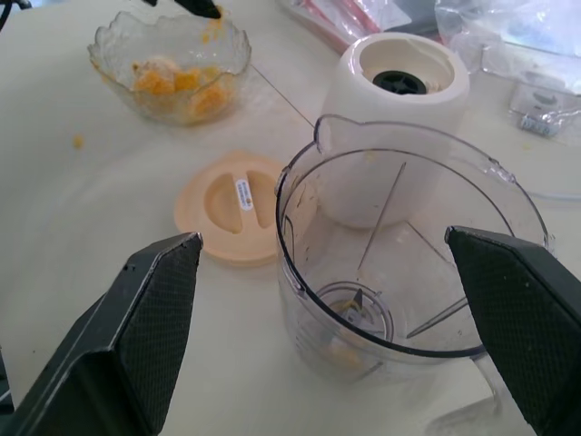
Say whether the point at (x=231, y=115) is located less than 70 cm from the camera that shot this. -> Yes
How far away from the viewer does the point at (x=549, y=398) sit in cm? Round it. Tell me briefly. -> The camera is 6 cm from the point at (x=549, y=398).
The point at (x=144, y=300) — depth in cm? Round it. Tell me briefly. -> Its depth is about 6 cm.
